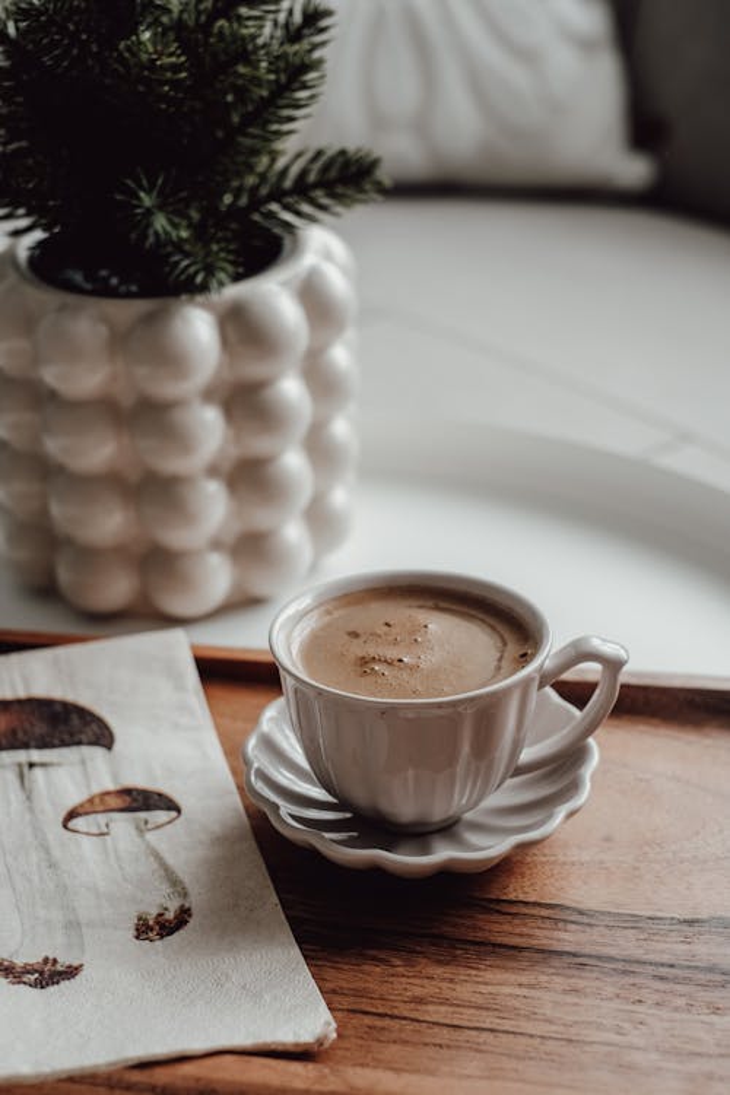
Input: How far does the white ceramic cup at (441, 729) lie from the point of view of this shot?
(A) 195 mm (B) 569 mm (C) 333 mm (D) 114 mm
Output: (B)
Input: So how long's the coffee at (409, 644)?
(A) 11 mm (B) 21 mm (C) 71 mm (D) 39 mm
Output: (C)
Input: how long is the thing, the cup handle at (590, 711)
(A) 7 mm (B) 13 mm (C) 46 mm (D) 24 mm
Output: (C)
Input: How much length does the white scalloped saucer at (428, 850) have?
(A) 98 mm (B) 58 mm
Output: (A)
Input: The white ceramic cup at (441, 729) width?
(A) 73 mm (B) 131 mm
Output: (A)
Input: Give me the range from the camera to the coffee at (409, 644).
(A) 600 mm (B) 994 mm
Output: (A)
